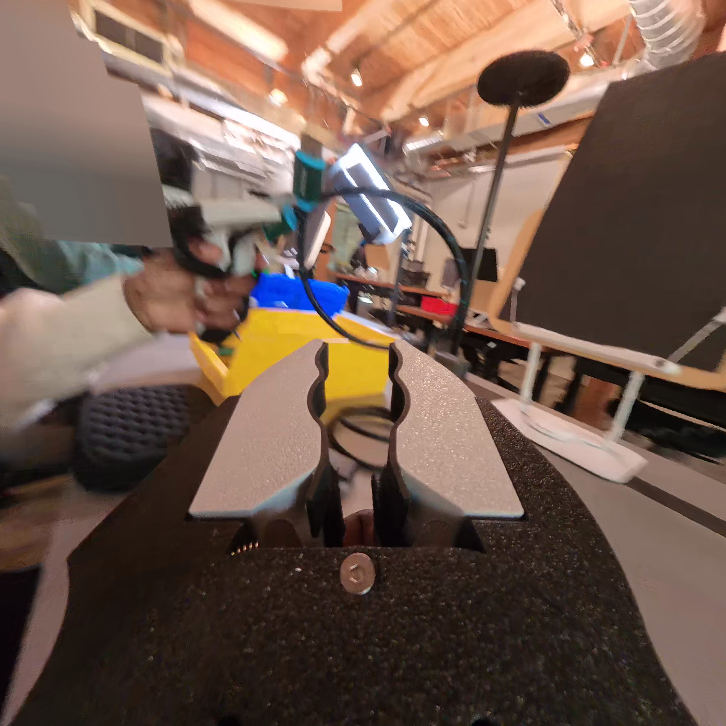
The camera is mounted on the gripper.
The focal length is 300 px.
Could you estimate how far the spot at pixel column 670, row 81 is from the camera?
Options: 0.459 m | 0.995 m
0.459 m
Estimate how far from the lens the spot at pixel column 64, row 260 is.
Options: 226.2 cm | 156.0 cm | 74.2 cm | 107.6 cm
74.2 cm
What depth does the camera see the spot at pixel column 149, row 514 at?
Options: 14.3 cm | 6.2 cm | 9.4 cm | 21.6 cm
6.2 cm
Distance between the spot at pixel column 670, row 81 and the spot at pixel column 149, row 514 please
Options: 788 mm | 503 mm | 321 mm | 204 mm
788 mm
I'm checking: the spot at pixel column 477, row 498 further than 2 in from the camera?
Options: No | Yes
Yes
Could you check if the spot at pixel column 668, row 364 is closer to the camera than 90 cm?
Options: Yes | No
Yes
